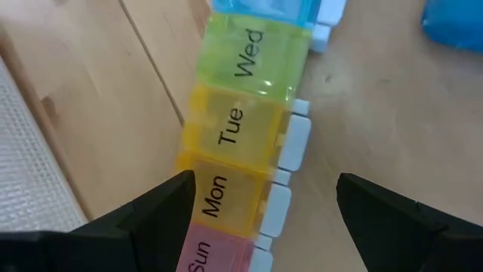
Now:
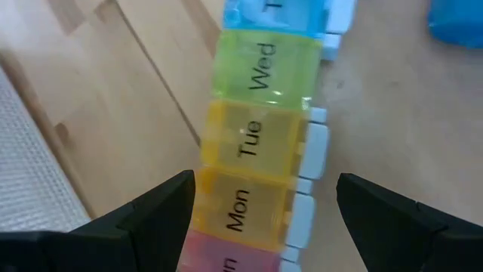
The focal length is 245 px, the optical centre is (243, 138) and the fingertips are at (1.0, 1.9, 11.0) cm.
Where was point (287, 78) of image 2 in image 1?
[272, 67]
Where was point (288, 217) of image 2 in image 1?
[264, 207]
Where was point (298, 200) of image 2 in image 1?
[275, 190]
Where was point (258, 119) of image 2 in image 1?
[240, 107]
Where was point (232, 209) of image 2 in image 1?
[208, 195]
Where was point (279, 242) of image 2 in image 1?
[253, 230]
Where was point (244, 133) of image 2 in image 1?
[226, 120]
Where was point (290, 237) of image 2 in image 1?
[265, 226]
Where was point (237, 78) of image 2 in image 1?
[223, 63]
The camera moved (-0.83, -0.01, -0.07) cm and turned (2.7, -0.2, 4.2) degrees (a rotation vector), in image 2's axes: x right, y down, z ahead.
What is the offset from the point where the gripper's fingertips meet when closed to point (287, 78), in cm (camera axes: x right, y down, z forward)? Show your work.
Match in image 1: (272, 67)
Lens distortion: small
With the camera's turn undone = (272, 67) rotated by (-2.7, 0.2, -4.2) degrees = (268, 77)
Disparity in x = 268 - 287 = -19 px
Pixels from centre = 268 - 243 = 25 px
Depth = (focal length * move right - pixels from centre * move ahead) / disparity = (245 * (-0.83) - 25 * (-0.07)) / (-19) = (-203.35 - (-1.75)) / (-19) = -201.6 / (-19) = 10.6 cm
Right of the camera = (x - centre x) * depth / focal length = (287 - 243) * 10.6 / 245 = 1.9 cm
Down from the camera = (y - centre y) * depth / focal length = (78 - 138) * 10.6 / 245 = -2.6 cm
From the fingertips = (right, down, depth) - fingertips = (1.9, -2.6, 10.6) - (1.0, 1.9, 11.0) = (0.9, -4.5, -0.4) cm
Between the fingers? no
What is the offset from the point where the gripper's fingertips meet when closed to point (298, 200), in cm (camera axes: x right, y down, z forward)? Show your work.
Match in image 1: (275, 190)
Lens distortion: small
With the camera's turn undone = (275, 190) rotated by (-2.7, 0.2, -4.2) degrees = (280, 200)
Disparity in x = 280 - 298 = -18 px
Pixels from centre = 280 - 243 = 37 px
Depth = (focal length * move right - pixels from centre * move ahead) / disparity = (245 * (-0.83) - 37 * (-0.07)) / (-18) = (-203.35 - (-2.59)) / (-18) = -200.76 / (-18) = 11.2 cm
Right of the camera = (x - centre x) * depth / focal length = (298 - 243) * 11.2 / 245 = 2.5 cm
Down from the camera = (y - centre y) * depth / focal length = (200 - 138) * 11.2 / 245 = 2.8 cm
From the fingertips = (right, down, depth) - fingertips = (2.5, 2.8, 11.2) - (1.0, 1.9, 11.0) = (1.5, 0.9, 0.2) cm
Between the fingers? yes
